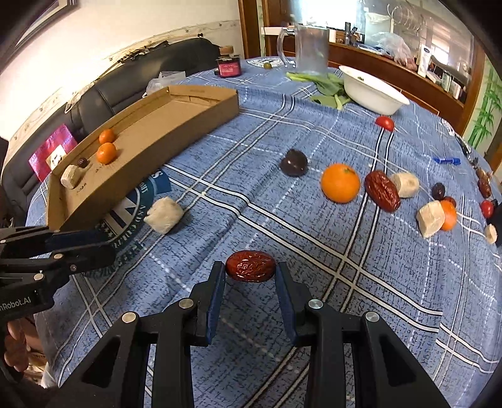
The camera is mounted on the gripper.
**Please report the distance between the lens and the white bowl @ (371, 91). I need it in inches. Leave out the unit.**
9

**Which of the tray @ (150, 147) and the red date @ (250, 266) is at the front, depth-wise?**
red date

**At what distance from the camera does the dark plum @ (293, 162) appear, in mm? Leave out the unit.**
170

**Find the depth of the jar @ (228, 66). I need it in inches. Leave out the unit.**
14

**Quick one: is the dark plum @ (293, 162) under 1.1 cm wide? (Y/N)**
N.

